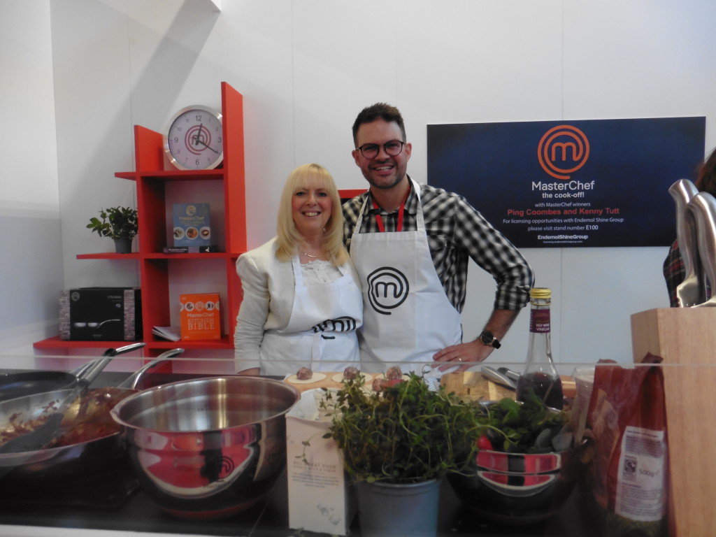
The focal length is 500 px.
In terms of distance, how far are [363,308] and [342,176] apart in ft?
3.95

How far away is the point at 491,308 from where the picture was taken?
2.76 metres

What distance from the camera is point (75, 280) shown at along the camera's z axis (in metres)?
3.07

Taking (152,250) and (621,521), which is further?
(152,250)

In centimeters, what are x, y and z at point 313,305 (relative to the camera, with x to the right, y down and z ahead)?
(-15, 13, 170)

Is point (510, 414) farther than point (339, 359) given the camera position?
No

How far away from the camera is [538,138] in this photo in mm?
2654

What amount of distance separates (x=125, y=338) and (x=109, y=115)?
1336mm

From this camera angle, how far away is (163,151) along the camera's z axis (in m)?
2.87

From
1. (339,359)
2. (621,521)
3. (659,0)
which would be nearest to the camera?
(621,521)

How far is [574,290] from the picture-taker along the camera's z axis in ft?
8.86

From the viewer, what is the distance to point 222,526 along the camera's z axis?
633 mm

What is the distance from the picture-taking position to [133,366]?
82cm

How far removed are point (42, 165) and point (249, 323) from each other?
2.04m

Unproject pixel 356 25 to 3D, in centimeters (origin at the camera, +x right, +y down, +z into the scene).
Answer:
(-1, -134, 274)

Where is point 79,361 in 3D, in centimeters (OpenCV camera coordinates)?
(-46, 15, 82)

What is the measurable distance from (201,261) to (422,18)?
185 centimetres

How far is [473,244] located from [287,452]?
4.46 ft

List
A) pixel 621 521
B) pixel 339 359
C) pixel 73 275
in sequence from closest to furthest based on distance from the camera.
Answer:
pixel 621 521 < pixel 339 359 < pixel 73 275

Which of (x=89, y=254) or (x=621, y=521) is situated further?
(x=89, y=254)

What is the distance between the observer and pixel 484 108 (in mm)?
2691

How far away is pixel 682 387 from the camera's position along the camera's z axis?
0.60 meters

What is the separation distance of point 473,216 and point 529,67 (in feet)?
4.25
